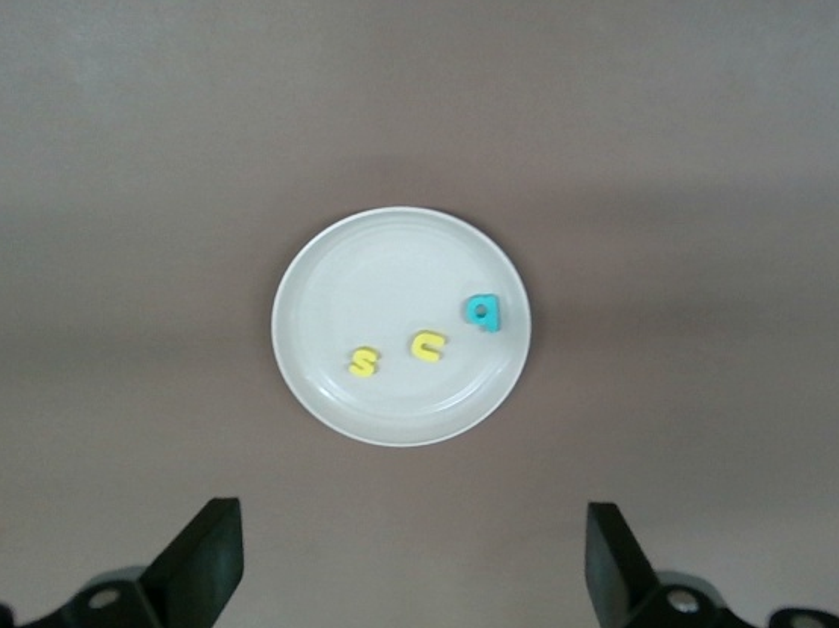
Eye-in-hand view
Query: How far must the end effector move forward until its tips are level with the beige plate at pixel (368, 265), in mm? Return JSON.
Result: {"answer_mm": 302}
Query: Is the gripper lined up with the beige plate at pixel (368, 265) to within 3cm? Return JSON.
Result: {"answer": false}
